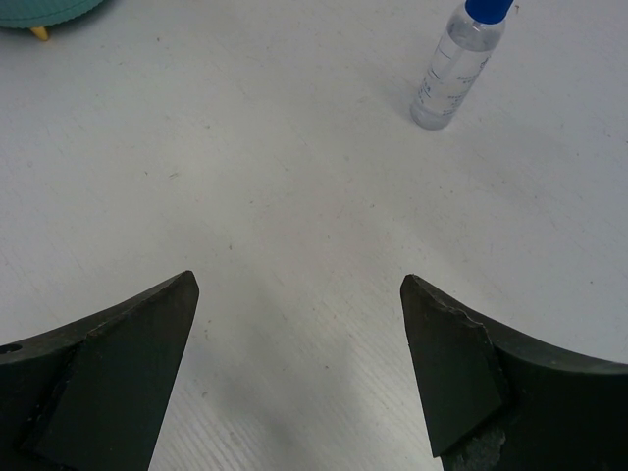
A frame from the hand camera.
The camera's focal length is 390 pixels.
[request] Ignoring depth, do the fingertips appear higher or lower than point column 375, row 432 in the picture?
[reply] higher
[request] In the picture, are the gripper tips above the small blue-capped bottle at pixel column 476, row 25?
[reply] nope
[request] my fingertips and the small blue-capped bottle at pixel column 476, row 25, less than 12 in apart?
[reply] yep
